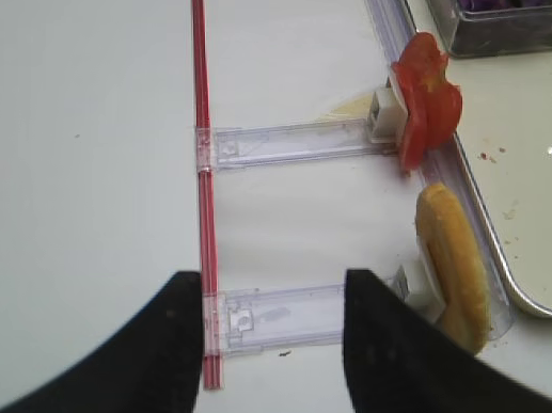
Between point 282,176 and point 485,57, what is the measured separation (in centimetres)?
19.1

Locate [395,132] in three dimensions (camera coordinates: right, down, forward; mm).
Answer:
(81, -50, 354)

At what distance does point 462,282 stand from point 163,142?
22.9 centimetres

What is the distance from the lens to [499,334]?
1.004 ft

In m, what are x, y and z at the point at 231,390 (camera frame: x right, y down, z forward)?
(-0.025, 0.101, 0.293)

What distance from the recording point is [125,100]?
0.392 m

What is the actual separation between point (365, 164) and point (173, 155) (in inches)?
5.33

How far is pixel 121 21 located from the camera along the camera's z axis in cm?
43.1

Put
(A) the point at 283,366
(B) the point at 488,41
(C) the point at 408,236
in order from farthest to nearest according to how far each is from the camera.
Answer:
(B) the point at 488,41 → (C) the point at 408,236 → (A) the point at 283,366

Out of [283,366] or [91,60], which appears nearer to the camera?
[283,366]

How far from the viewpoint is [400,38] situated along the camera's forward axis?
423mm

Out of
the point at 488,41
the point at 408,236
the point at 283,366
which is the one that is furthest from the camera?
the point at 488,41

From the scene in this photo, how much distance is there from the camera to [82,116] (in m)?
0.386

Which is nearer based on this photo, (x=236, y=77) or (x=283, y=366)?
(x=283, y=366)

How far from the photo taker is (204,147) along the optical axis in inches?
14.52

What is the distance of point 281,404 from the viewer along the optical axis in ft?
0.951

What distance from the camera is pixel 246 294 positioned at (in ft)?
1.050

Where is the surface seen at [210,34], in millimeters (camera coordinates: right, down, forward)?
(-54, -142, 428)

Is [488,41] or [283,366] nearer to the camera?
[283,366]

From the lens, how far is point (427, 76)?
0.320 m

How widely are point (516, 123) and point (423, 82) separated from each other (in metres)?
0.100

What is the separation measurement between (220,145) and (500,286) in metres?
0.202

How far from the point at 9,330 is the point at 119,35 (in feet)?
0.795
